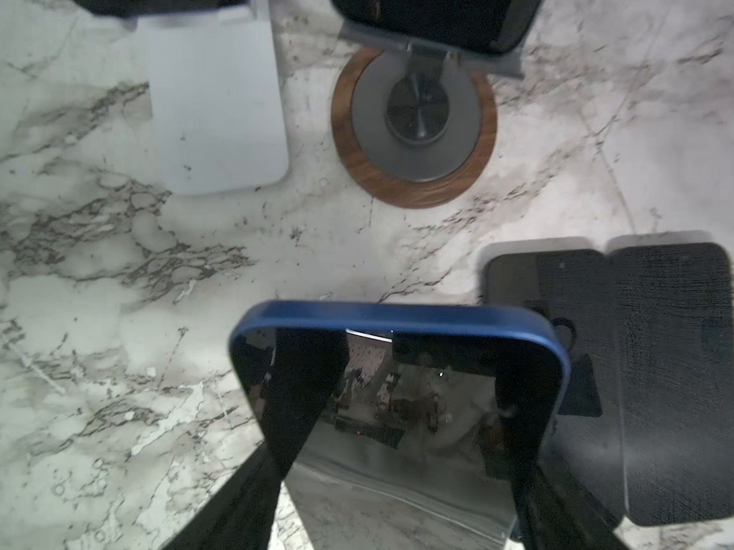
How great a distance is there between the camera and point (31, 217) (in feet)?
0.58

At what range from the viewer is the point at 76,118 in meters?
0.18

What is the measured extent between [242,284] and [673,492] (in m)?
0.26

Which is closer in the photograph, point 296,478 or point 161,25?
point 296,478

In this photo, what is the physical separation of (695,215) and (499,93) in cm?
13.8

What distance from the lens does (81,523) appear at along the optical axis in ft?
0.55

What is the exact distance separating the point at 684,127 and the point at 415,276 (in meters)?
0.19

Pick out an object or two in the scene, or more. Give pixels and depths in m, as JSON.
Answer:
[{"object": "wood-ringed stand", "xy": [414, 127], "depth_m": 0.164}]

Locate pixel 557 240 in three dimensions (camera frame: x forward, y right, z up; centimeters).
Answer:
(17.2, 11.2, 1.9)

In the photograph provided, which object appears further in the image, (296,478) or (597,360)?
(597,360)

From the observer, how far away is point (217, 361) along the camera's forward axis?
0.564ft

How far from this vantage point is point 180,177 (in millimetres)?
170

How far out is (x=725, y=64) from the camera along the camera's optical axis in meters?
0.18

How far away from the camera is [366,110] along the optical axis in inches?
6.58

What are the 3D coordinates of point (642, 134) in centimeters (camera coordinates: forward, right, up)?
(17.4, 16.7, 7.9)

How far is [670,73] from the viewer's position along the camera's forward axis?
0.18m

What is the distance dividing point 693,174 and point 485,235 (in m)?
0.14
